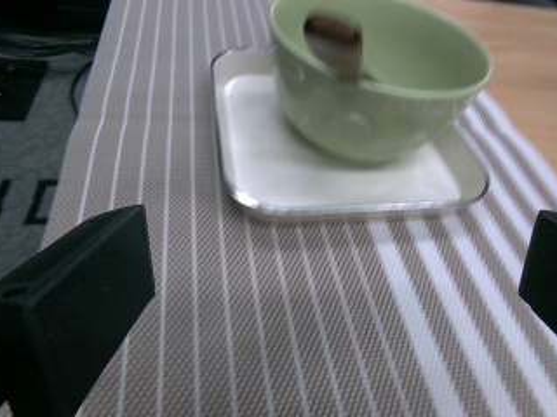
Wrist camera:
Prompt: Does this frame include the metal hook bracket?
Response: no

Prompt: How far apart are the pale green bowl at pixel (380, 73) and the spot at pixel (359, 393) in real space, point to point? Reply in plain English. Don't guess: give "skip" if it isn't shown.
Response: Straight-line distance, the pale green bowl at pixel (380, 73) to the spot at pixel (359, 393): 207mm.

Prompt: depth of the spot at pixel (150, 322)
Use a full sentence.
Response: The camera sees the spot at pixel (150, 322) at a depth of 154mm.

